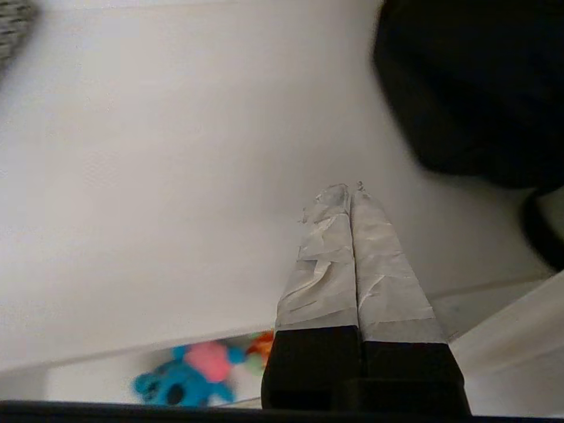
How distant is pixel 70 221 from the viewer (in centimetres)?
39.2

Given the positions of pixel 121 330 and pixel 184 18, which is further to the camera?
pixel 184 18

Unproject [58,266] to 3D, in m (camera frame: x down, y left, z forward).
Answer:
(0.051, 0.205, 0.364)

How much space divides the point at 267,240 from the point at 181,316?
0.349ft

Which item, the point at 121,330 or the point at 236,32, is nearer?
the point at 121,330

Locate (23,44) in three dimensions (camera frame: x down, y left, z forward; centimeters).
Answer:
(-20.0, 30.8, 47.9)

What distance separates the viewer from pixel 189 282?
14.03 inches

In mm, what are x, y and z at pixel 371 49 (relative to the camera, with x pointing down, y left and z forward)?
(-230, -128, 532)

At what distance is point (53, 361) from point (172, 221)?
155 millimetres

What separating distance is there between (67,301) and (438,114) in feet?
1.383

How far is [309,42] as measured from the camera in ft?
1.796

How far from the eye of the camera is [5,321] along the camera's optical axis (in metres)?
0.335

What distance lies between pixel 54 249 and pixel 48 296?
48mm

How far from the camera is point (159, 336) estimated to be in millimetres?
329

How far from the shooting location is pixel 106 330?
33.1 cm

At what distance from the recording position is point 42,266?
36.4cm

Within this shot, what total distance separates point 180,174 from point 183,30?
23.2 centimetres

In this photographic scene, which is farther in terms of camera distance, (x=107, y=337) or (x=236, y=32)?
(x=236, y=32)

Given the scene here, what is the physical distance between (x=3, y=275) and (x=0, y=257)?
0.069ft

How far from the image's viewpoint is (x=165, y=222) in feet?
1.292

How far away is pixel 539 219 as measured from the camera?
0.408 metres
